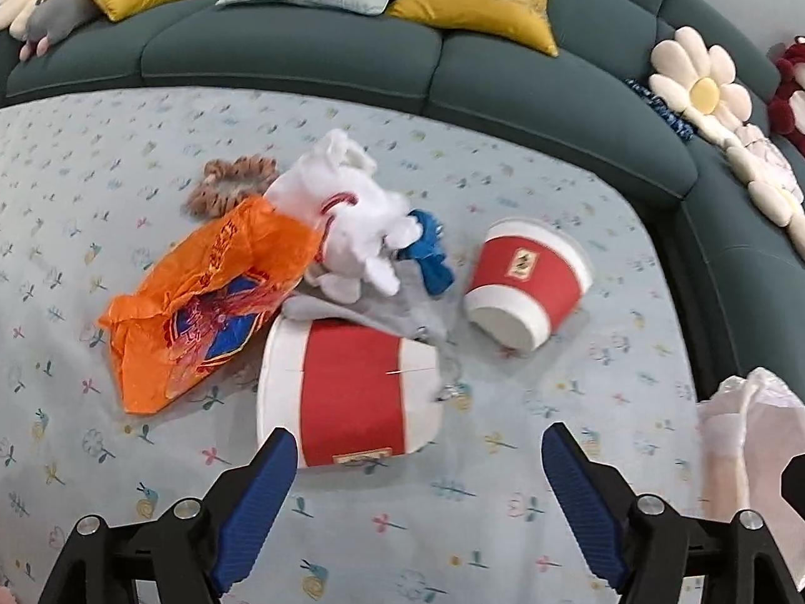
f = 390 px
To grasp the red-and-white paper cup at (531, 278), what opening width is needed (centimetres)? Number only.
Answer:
7.6
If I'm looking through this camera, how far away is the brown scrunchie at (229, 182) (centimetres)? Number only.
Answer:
27.6
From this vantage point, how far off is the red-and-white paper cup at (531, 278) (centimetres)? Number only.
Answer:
24.1
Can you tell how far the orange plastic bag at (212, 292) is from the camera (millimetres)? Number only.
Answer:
207
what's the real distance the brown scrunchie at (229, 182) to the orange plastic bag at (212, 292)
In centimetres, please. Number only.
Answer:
12.4
